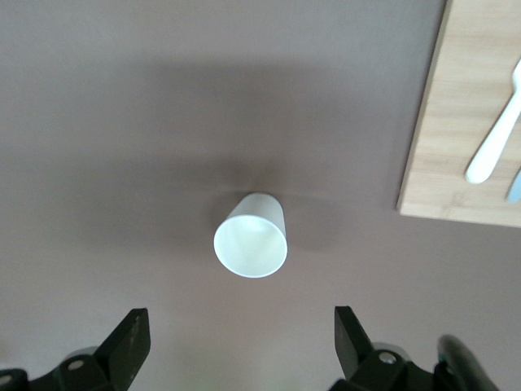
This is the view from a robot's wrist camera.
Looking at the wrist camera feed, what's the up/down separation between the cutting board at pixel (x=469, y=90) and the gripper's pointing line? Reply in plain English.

In gripper coordinates, the vertical delta from the gripper's pointing axis to the cutting board at pixel (x=469, y=90) is 145 mm up.

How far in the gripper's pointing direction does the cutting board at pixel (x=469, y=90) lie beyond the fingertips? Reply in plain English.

Only counting the approach direction, the cutting board at pixel (x=469, y=90) is forward of the fingertip plane by 152 mm.

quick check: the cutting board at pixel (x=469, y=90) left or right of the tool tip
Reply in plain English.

With the gripper as reference, the cutting board at pixel (x=469, y=90) sits to the right.

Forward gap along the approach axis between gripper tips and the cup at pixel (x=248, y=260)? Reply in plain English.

For the fingertips to be even with the cup at pixel (x=248, y=260), the arm must advance 196 mm.

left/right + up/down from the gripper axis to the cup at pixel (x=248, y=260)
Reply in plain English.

In the end effector's frame, pointing the fingers straight at the cup at pixel (x=248, y=260) calls for a shift of 3 mm left and 36 mm down.

